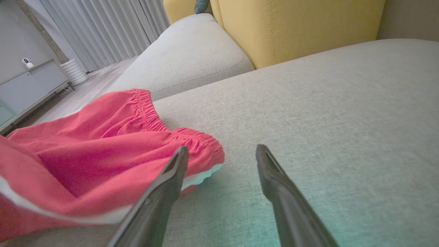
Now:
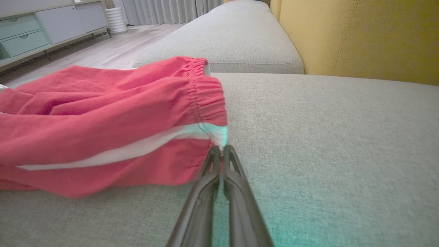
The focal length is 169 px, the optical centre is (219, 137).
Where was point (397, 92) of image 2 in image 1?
[324, 62]
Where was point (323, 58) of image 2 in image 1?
[263, 51]
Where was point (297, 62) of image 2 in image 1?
[244, 61]
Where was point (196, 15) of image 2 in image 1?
[149, 43]
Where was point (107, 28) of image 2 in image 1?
[68, 82]
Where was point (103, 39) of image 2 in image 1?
[67, 94]
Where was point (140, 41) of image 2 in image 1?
[103, 84]
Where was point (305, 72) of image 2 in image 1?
[254, 67]
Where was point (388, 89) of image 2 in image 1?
[316, 62]
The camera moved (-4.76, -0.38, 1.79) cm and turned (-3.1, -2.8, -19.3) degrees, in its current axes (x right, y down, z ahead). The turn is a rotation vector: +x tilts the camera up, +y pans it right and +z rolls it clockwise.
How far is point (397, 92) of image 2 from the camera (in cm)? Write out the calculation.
In image 1: (324, 62)
Lens distortion: too large to triangulate
Depth ~ 24.0 cm
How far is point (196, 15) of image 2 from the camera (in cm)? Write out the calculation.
In image 1: (149, 43)
Lens distortion: small
With the camera's turn undone = (149, 43) rotated by (3.1, 2.8, 19.3) degrees = (193, 15)
Disparity in x = 193 - 196 = -3 px, too small to triangulate
Depth ~ 315.0 cm
